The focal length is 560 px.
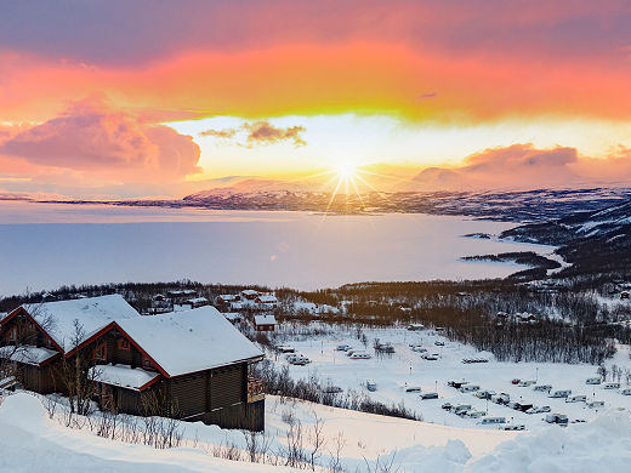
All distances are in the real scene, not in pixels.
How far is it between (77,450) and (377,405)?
3115cm

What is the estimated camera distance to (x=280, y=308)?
72747 millimetres

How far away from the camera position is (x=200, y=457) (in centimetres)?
851

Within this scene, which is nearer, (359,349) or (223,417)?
(223,417)

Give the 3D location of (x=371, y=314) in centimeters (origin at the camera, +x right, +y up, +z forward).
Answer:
(715, -1012, 7260)

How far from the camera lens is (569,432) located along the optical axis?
490 inches

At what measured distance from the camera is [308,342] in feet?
194

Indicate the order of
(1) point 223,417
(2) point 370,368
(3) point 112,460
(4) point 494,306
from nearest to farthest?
(3) point 112,460 → (1) point 223,417 → (2) point 370,368 → (4) point 494,306

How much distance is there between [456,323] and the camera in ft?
222

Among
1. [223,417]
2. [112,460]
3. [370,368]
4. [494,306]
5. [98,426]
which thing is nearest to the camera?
[112,460]

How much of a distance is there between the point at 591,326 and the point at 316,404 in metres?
45.3

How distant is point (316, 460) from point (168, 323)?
32.7ft

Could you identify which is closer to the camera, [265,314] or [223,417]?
[223,417]

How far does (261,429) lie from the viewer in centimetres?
2380

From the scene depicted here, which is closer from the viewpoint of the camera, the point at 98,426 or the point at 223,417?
the point at 98,426

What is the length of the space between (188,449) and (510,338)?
54.2 m

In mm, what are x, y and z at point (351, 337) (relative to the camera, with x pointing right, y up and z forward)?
(3798, -11039, 61004)

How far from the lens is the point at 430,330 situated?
6511 cm

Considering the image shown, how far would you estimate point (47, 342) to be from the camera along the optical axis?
949 inches

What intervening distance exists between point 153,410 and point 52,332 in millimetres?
6977

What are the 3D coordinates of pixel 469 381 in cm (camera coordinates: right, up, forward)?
(1281, -1223, 4812)

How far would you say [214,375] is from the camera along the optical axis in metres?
22.2

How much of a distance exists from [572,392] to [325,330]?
2589 centimetres
